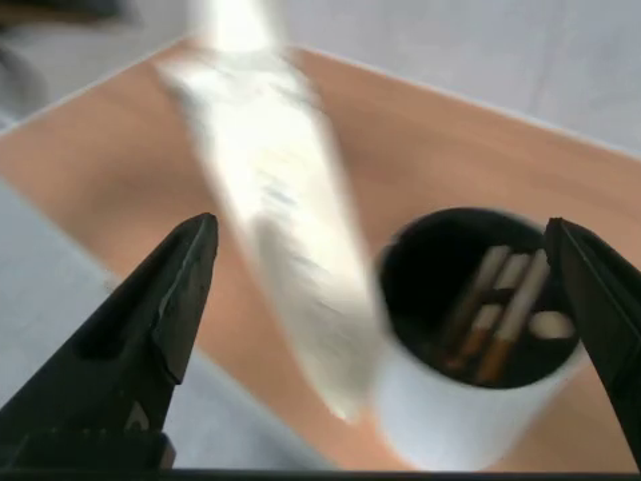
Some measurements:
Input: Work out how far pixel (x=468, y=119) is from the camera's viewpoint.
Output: Close to 70.5 cm.
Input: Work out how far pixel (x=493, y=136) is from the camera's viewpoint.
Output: Close to 66.5 cm.
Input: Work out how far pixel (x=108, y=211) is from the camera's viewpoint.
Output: Close to 69.8 cm.
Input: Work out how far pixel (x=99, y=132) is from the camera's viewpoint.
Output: Close to 84.9 cm.
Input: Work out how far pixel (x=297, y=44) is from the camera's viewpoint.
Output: Close to 95.3 cm.
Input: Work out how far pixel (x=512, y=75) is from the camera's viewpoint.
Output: Close to 64.7 cm.
